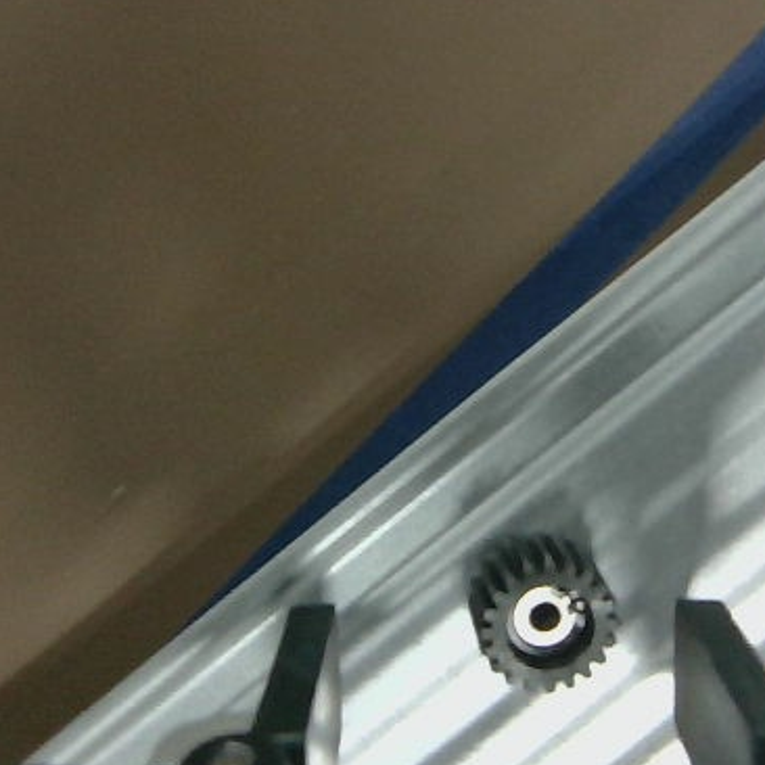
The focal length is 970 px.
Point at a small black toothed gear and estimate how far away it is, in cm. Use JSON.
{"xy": [542, 603], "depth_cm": 15.0}
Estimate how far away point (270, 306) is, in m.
0.16
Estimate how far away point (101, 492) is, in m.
0.16
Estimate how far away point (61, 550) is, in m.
0.16
